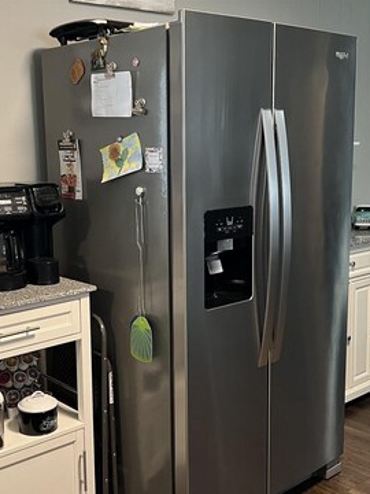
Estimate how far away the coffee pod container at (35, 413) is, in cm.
217.4
